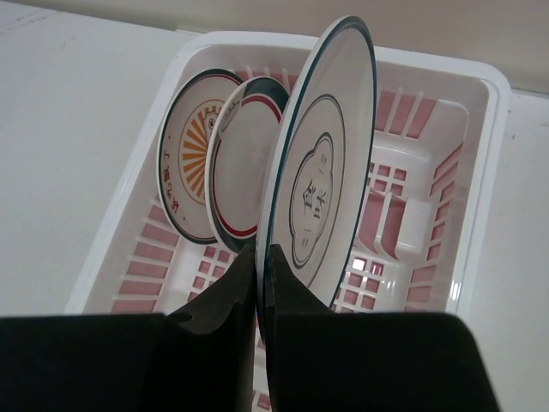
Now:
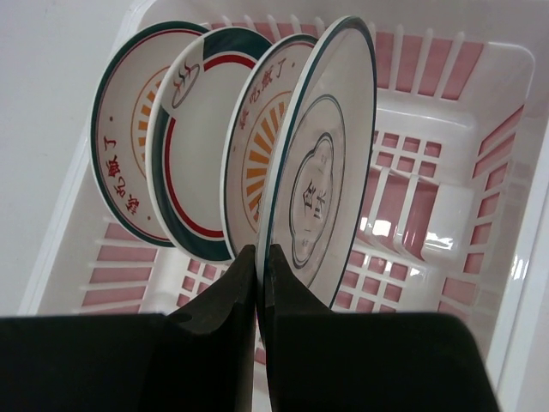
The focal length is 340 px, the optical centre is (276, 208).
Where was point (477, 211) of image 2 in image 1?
[434, 216]
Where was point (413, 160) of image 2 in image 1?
[385, 183]
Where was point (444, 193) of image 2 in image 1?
[411, 205]
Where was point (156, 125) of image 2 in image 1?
[213, 143]
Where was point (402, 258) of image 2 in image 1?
[379, 258]
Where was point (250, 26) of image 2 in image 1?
[268, 75]
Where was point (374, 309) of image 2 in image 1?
[358, 299]
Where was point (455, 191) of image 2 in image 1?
[419, 204]
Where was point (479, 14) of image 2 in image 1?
[432, 81]
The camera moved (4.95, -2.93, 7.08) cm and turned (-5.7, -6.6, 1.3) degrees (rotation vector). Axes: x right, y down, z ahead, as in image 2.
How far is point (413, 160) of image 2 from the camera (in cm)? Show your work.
Same point in image 1: (385, 183)
Lens distortion: small
With the camera's turn undone = (385, 183) rotated by (5.7, 6.6, -1.3) degrees = (431, 144)
Parallax in x = 431 - 413 = 18 px
Pixels from centre = 431 - 276 = 155 px
Depth = (focal length · move right - pixels from centre · move ahead) / parallax = (340 · 4.95 - 155 · 7.08) / 18 = (1683 - 1097.4) / 18 = 585.6 / 18 = 32.5 cm
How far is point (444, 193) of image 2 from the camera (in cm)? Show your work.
Same point in image 1: (411, 205)
Lens distortion: small
With the camera's turn undone = (411, 205) rotated by (5.7, 6.6, -1.3) degrees = (459, 166)
Parallax in y = 166 - 193 = -27 px
Pixels from centre = 166 - 208 = -42 px
Depth = (focal length · move down - pixels from centre · move ahead) / parallax = (340 · (-2.93) - (-42) · 7.08) / (-27) = (-996.2 - (-297.36)) / (-27) = -698.84 / (-27) = 25.9 cm
